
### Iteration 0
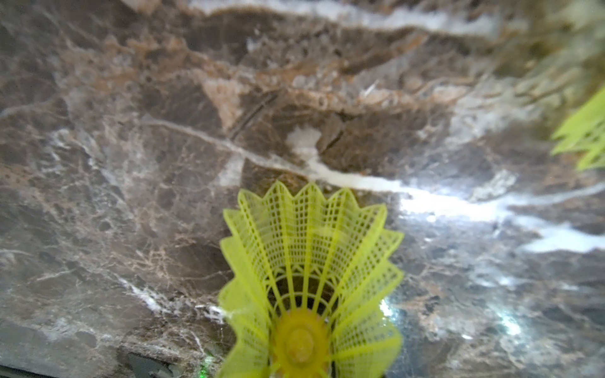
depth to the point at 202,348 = 127 millimeters
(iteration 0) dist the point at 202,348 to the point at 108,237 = 80 millimeters

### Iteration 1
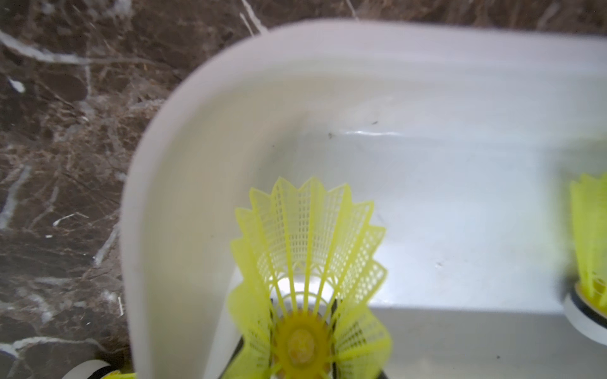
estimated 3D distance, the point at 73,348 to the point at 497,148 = 268 millimeters
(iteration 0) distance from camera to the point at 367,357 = 60 millimeters

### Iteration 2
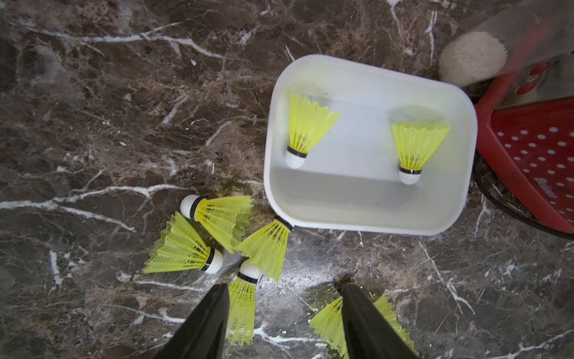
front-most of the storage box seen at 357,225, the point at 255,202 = The storage box seen at 357,225
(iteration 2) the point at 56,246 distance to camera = 231 millimeters

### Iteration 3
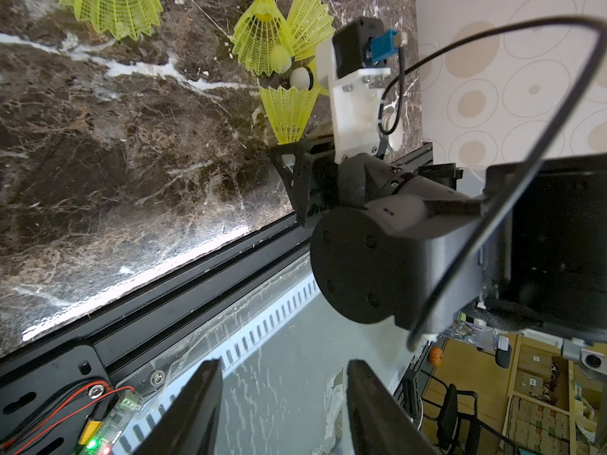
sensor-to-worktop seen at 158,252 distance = 220 millimeters
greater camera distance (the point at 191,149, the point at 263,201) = The point at 263,201

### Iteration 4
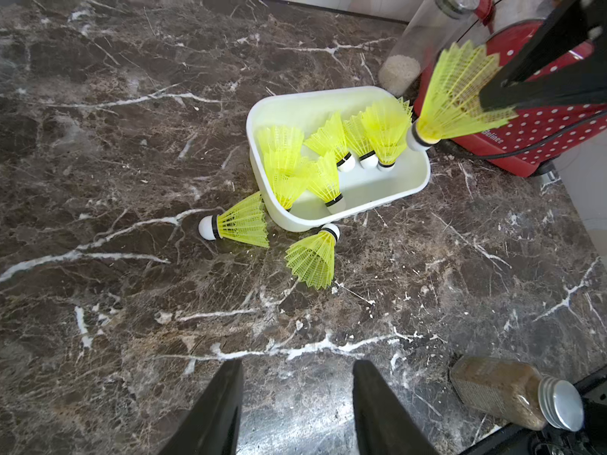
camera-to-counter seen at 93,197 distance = 277 millimeters
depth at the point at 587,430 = 380 millimeters

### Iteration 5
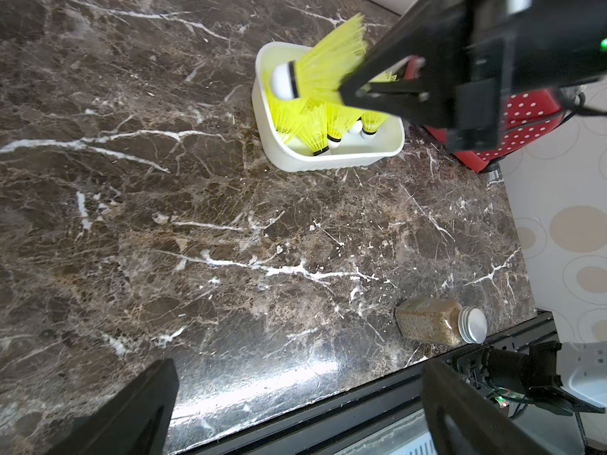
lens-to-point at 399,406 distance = 392 millimeters
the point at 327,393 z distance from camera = 346 millimeters
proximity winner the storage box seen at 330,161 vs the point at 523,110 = The storage box seen at 330,161
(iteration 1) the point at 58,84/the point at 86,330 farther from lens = The point at 86,330
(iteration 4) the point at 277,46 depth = 431 millimeters
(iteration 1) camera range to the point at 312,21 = 95 millimeters
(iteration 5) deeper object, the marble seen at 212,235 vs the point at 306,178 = The point at 306,178
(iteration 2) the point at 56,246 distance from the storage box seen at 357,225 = 343 millimeters
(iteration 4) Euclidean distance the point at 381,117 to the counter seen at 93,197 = 369 millimeters
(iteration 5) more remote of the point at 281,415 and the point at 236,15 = The point at 236,15
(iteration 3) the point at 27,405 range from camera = 151 millimeters
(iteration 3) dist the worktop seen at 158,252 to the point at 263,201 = 129 millimeters
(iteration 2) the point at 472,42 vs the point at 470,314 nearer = The point at 472,42
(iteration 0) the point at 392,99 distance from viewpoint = 60 millimeters
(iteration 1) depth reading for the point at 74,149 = 108 millimeters
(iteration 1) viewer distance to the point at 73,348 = 135 millimeters
